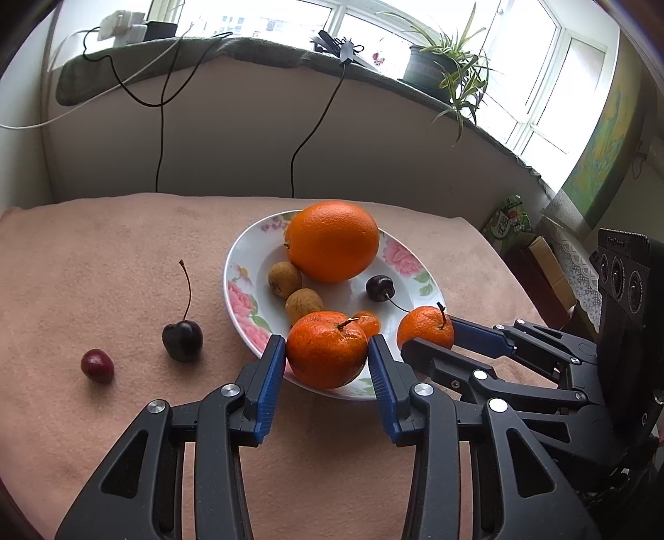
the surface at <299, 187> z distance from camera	44.1 cm
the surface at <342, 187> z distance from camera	47.2 cm
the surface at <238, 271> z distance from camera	17.0 cm
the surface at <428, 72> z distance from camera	38.0 cm
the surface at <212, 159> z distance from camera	34.8 cm
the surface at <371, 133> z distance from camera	40.4 cm
